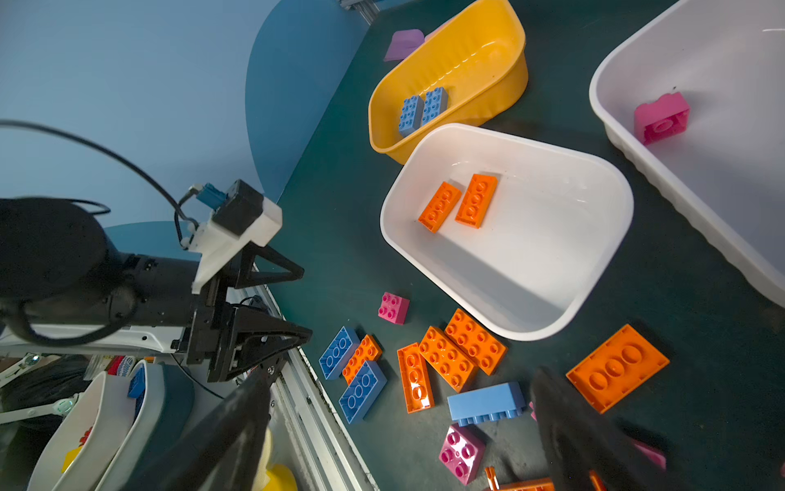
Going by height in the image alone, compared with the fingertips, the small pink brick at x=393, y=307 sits higher.
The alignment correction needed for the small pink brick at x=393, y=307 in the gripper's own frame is 0.1 inches to the right and 6.5 inches down.
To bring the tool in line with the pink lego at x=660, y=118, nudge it right.
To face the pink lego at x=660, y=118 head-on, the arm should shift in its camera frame up.
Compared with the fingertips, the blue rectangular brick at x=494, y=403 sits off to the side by 3.6 inches to the right.
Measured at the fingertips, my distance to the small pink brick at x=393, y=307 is 10.8 inches.
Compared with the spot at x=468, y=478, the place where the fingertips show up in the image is higher.
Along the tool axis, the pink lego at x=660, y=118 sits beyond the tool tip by 7.6 inches.
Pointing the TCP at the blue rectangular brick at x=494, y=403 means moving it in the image down.
